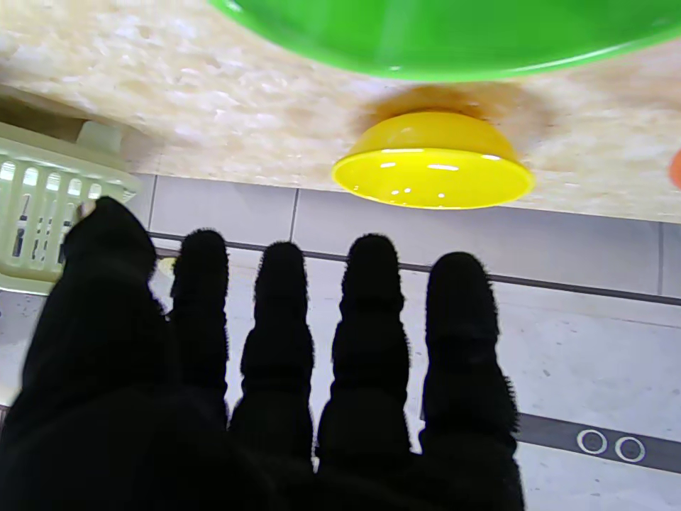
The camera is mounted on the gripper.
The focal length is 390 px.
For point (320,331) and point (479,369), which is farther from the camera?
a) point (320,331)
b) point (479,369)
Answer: a)
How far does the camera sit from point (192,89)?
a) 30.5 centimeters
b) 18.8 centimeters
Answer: a)
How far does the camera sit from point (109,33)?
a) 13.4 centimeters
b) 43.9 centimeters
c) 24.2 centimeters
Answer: c)
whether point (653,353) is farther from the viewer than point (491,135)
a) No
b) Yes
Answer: b)
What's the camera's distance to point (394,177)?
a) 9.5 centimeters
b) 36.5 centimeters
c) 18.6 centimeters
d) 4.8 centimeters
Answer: b)
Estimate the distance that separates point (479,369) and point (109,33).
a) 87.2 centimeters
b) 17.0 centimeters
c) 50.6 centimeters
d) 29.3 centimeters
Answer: d)
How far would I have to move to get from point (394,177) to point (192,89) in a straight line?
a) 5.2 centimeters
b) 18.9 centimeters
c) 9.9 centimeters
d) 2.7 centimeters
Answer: b)
